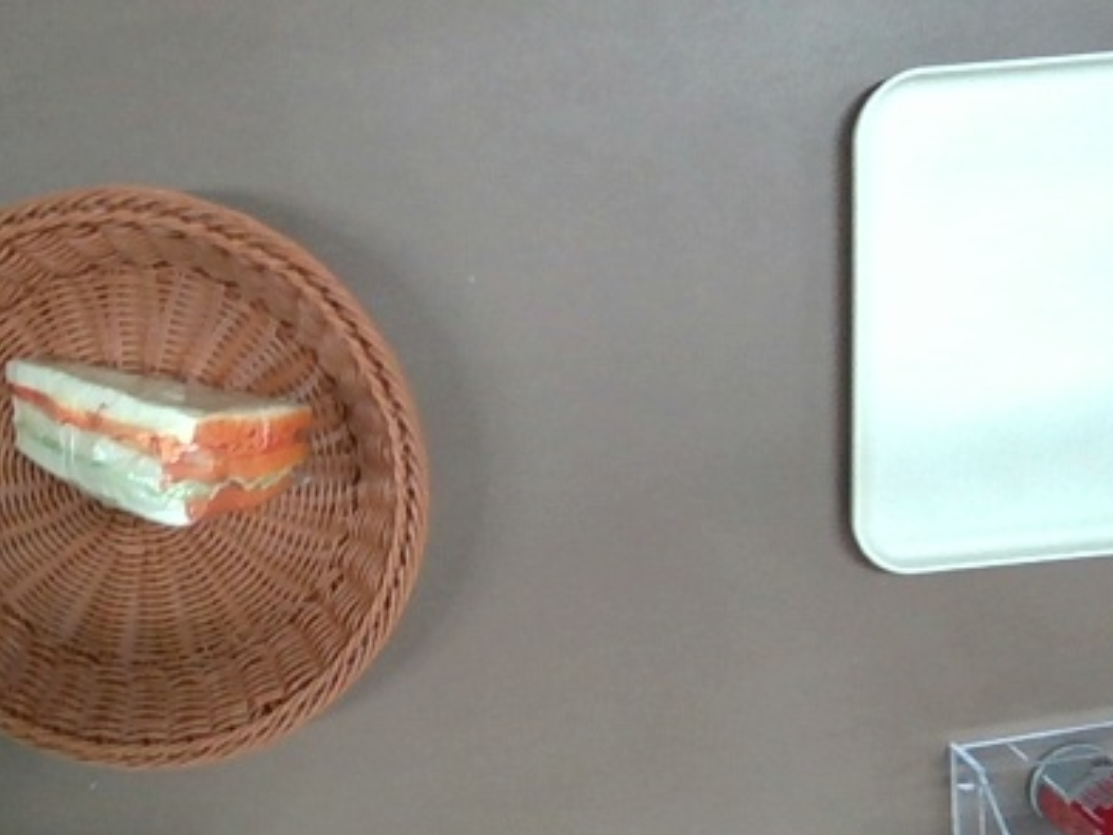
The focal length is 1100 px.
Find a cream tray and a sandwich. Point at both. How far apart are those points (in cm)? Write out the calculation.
Cream tray: at (1088, 310), depth ≈ 57.9 cm
Sandwich: at (157, 438), depth ≈ 47.9 cm
Gap in the image plane ≈ 47.4 cm
Depth gap = 57.9 − 47.9 = 10.0 cm
Distance = √(gap in the image plane² + depth gap²) = √(47.4² + 10.0²) = 48.4 cm
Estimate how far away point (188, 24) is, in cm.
55.0
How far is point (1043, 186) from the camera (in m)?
0.567
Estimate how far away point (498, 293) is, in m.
0.577
